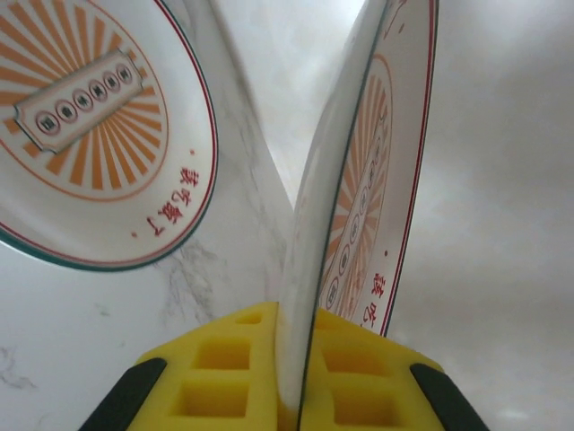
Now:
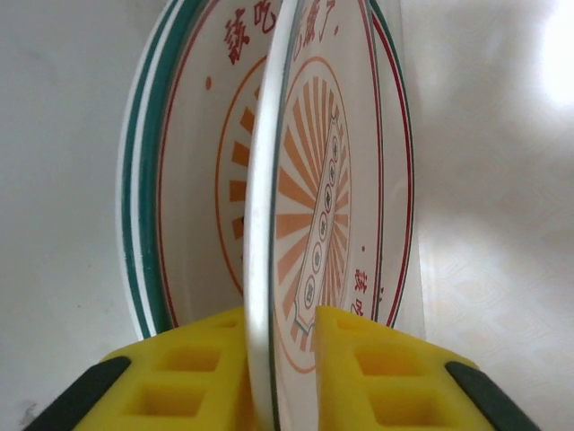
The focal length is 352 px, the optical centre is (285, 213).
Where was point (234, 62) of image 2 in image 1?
out of view
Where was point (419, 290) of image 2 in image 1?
[281, 191]
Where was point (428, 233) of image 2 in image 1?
[273, 142]
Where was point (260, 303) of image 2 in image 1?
moved
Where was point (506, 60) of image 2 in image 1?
out of view
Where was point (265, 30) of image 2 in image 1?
out of view
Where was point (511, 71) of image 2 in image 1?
out of view
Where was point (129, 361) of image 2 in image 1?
on the gripper
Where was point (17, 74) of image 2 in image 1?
out of view
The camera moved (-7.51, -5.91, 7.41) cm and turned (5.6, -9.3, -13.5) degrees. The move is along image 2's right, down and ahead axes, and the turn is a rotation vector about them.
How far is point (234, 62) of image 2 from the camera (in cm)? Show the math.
In image 1: out of view, so can't triangulate
Estimated depth ≈ 11.5 cm
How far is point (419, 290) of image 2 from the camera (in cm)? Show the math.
In image 1: (281, 191)
Lens distortion: small
Corrected for the turn = (281, 191) rotated by (-5.6, 9.3, 13.5) degrees = (339, 232)
Disparity in x = 339 - 419 = -80 px
Pixels from centre = 339 - 285 = 54 px
Depth = (focal length × move right - pixels from centre × move ahead) / disparity = (352 × (-7.51) - 54 × 7.41) / (-80) = (-2643.52 - 400.14) / (-80) = -3043.66 / (-80) = 38.0 cm
